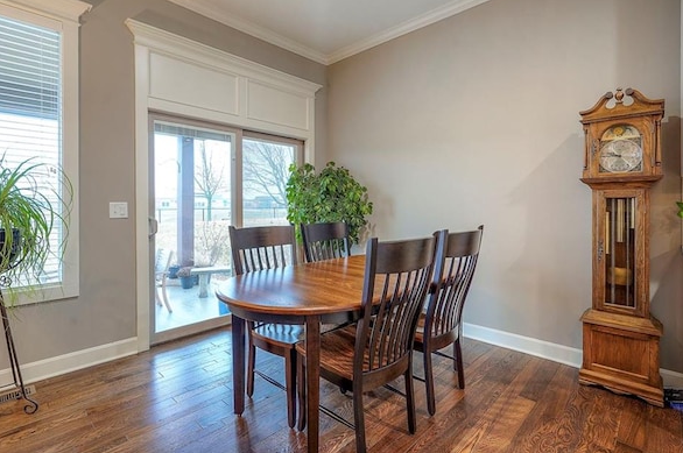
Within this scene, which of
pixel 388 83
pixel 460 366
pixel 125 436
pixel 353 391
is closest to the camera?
pixel 353 391

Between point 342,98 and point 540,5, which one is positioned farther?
point 342,98

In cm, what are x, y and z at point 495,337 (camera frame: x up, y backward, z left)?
(-92, -302, -128)

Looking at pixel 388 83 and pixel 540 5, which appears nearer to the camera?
pixel 540 5

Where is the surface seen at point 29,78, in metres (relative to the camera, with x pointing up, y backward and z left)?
(0.98, -2.28, 2.06)

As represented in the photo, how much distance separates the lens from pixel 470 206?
3100 millimetres

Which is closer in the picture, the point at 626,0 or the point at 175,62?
the point at 626,0

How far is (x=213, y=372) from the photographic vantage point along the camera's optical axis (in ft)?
8.12

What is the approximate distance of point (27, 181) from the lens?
7.41 feet

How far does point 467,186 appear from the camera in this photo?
311cm

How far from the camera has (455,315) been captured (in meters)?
2.17

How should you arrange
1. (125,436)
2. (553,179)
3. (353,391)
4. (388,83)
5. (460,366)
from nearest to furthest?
(353,391), (125,436), (460,366), (553,179), (388,83)

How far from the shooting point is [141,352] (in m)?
2.81

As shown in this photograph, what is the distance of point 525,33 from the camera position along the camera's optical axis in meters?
2.76

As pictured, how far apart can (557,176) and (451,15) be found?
1702 millimetres

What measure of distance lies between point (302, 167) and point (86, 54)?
211 centimetres

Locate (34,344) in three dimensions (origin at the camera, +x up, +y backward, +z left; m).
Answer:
(-0.78, -2.34, 2.05)

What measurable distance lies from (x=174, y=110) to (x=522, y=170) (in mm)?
2883

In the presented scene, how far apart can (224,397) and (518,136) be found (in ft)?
9.19

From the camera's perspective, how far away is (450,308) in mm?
2090

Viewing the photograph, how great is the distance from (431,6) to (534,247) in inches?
88.3

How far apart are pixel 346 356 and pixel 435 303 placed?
0.56 m

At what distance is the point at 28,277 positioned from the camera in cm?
221
